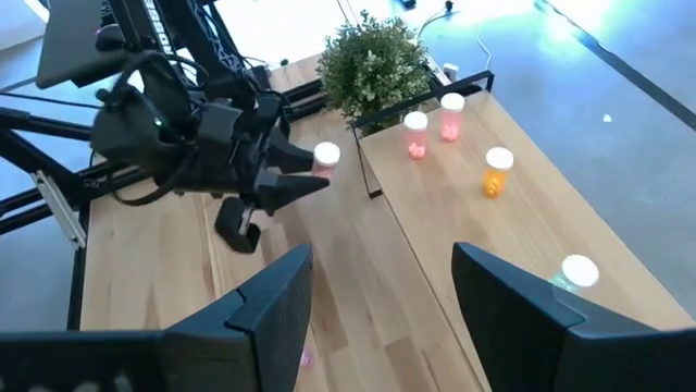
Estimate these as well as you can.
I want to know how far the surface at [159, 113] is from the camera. 340 mm
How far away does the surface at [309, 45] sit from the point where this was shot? 2156 mm
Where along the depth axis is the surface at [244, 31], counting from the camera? 2342 mm
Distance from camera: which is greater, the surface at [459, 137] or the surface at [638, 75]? the surface at [638, 75]
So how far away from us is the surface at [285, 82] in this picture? 783 mm
